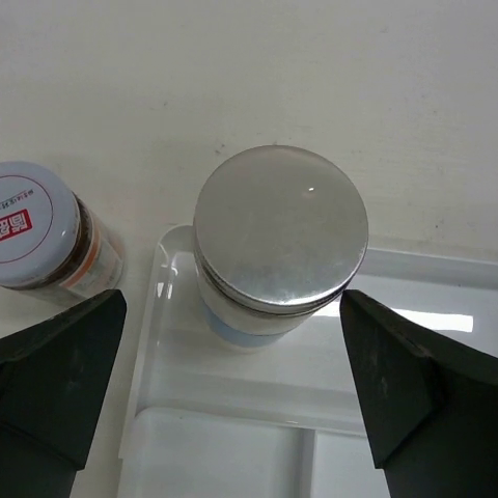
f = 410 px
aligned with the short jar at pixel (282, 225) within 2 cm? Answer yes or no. No.
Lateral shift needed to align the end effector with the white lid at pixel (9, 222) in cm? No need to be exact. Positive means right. -11
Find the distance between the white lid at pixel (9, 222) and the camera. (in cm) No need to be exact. 19
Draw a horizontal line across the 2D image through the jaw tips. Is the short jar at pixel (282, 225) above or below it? Above.
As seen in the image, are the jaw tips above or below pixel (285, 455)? Above.
